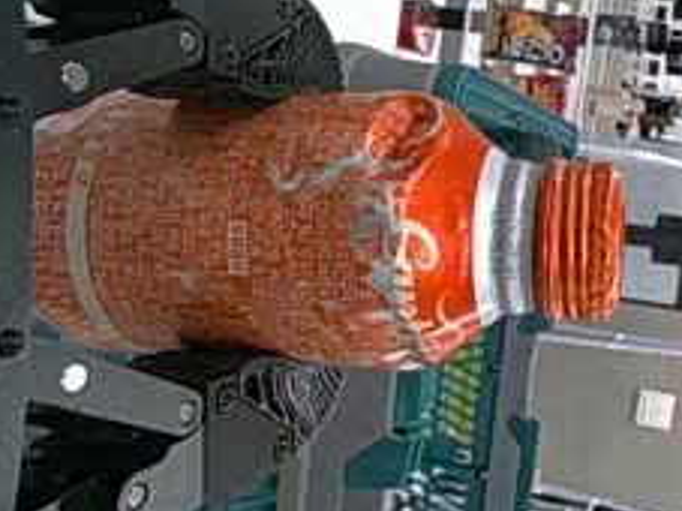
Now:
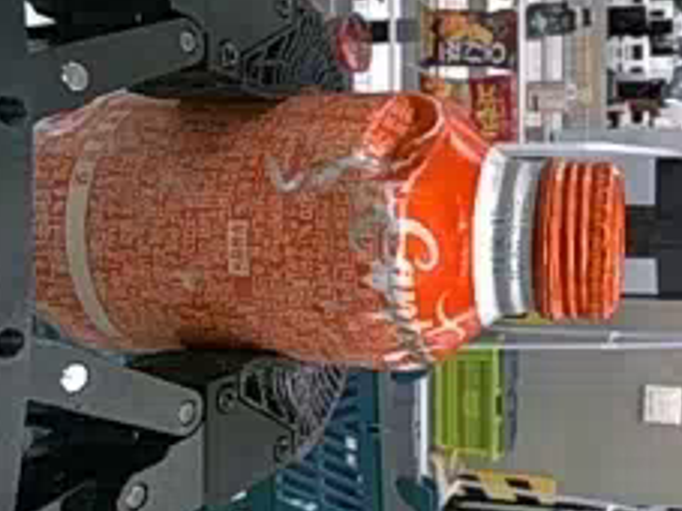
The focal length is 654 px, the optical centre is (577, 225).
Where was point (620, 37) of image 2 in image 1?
[639, 52]
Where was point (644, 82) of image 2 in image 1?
[655, 99]
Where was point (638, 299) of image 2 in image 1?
[646, 305]
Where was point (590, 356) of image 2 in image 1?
[590, 354]
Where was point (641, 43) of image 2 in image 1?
[658, 60]
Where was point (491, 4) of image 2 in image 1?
[557, 8]
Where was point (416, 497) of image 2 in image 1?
[520, 432]
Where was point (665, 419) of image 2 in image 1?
[655, 424]
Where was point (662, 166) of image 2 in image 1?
out of view
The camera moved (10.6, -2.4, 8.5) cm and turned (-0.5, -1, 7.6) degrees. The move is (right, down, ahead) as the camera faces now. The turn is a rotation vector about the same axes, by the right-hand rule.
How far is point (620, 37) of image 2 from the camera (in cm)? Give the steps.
In image 1: (639, 52)
Lens distortion: small
Without the rotation = (639, 52) rotated by (0.5, 1, -7.6) degrees = (627, 38)
Disparity in x = 627 - 620 = 7 px, too small to triangulate
Estimated depth ≈ 844.4 cm
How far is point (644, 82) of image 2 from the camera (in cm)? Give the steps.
In image 1: (655, 99)
Lens distortion: small
Without the rotation = (655, 99) rotated by (0.5, 1, -7.6) degrees = (649, 83)
Disparity in x = 649 - 644 = 5 px, too small to triangulate
Estimated depth ≈ 847.8 cm
